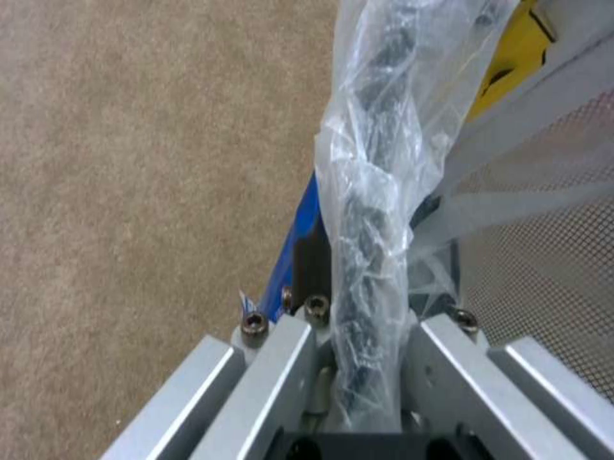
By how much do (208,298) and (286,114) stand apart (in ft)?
0.774

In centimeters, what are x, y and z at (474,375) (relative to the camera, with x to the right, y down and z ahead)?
(3.7, 2.4, 6.9)

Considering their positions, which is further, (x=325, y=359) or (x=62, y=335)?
(x=62, y=335)

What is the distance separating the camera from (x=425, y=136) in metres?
0.101

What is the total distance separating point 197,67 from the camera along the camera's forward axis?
490 millimetres

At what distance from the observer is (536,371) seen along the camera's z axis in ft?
0.232

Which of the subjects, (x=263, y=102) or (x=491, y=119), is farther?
(x=263, y=102)

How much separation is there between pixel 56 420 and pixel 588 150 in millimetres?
502

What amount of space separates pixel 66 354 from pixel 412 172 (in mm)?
417

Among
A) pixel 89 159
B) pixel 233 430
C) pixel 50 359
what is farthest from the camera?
pixel 89 159

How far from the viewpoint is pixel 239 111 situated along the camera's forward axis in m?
0.473

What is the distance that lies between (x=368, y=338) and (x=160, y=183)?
40.9 centimetres

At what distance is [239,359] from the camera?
8.2 centimetres

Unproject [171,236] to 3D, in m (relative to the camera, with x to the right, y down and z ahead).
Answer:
(-0.177, 0.004, 0.407)

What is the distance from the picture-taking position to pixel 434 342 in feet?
0.259

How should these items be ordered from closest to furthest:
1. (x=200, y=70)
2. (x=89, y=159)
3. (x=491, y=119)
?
(x=491, y=119), (x=89, y=159), (x=200, y=70)

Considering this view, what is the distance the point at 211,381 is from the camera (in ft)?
0.235

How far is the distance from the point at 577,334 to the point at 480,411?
7.49 inches

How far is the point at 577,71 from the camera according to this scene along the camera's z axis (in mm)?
166

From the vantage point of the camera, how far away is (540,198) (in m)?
0.216

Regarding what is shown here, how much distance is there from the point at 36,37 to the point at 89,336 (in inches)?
14.85

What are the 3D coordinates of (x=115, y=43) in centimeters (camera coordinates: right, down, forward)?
(-30.3, -22.4, 48.8)

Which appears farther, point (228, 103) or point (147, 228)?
point (228, 103)
